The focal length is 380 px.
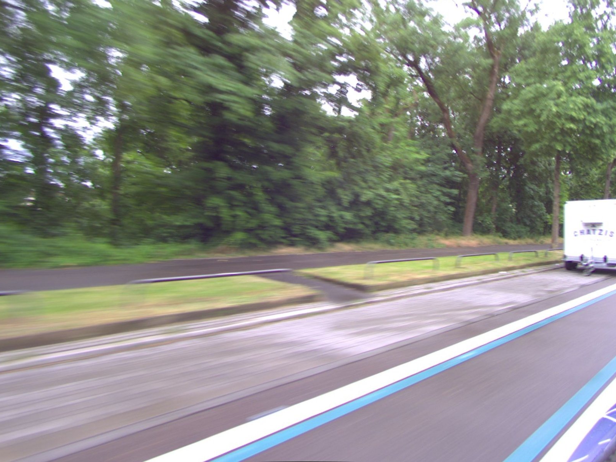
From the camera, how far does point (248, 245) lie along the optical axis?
13.7 meters

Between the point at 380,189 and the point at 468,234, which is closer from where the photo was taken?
the point at 380,189

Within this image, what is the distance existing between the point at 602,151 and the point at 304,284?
751 inches

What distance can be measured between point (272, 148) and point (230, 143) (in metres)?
2.21

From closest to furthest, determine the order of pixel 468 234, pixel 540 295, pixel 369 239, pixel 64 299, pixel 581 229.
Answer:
pixel 64 299, pixel 540 295, pixel 581 229, pixel 369 239, pixel 468 234

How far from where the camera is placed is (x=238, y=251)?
42.7 ft

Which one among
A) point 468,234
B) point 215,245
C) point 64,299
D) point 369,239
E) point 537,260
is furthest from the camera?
point 468,234

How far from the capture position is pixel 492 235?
86.1 ft

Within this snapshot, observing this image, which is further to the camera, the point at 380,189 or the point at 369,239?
the point at 369,239

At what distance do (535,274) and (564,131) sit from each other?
29.8 ft

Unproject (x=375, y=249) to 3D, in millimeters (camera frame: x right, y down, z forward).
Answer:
(3038, 803, 17248)

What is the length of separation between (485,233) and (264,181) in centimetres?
2299

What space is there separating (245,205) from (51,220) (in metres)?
13.3

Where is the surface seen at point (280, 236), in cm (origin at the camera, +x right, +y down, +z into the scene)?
(-116, 24, 1571)

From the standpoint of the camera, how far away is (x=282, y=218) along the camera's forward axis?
47.5ft

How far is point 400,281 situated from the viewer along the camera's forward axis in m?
9.05

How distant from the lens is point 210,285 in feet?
24.8

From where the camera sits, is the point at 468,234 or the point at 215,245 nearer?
the point at 215,245

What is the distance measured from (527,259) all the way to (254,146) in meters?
11.3

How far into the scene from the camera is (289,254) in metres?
13.8

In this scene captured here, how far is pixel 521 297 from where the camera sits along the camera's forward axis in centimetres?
855

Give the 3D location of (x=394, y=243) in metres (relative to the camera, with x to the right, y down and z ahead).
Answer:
(4.24, 0.58, 18.67)

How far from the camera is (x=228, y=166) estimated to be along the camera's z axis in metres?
13.4
